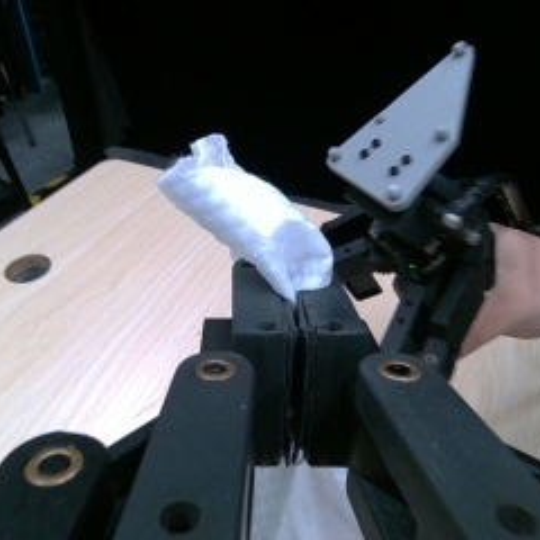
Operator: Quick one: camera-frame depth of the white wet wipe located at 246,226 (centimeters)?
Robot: approximately 10.3 cm
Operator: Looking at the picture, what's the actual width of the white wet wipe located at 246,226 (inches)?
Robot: approximately 0.6 in
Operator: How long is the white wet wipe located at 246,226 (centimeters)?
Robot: approximately 4.2 cm
